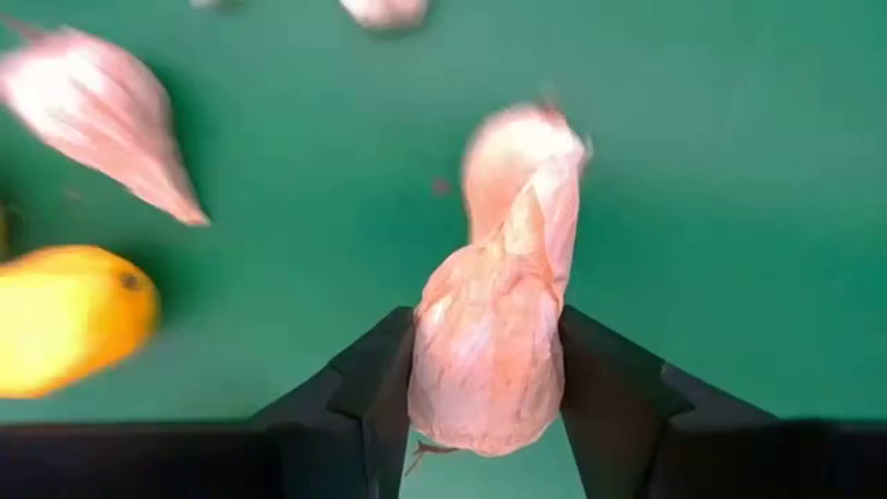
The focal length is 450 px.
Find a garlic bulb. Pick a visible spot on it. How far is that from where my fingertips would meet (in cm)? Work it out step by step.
Where the fingertips would meet: pixel (484, 324), depth ≈ 10.9 cm
Garlic bulb: pixel (81, 92), depth ≈ 14.2 cm
Forward = object depth − fingertip depth = 14.2 − 10.9 = 3.3 cm
Right of the fingertips ≈ -12.5 cm
Down from the fingertips ≈ -6.8 cm
Distance = √(forward² + right² + down²) = √(3.3² + (-12.5)² + (-6.8)²) = 14.6 cm
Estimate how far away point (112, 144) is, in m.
0.150
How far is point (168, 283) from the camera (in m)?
0.195
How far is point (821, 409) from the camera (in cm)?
17.5
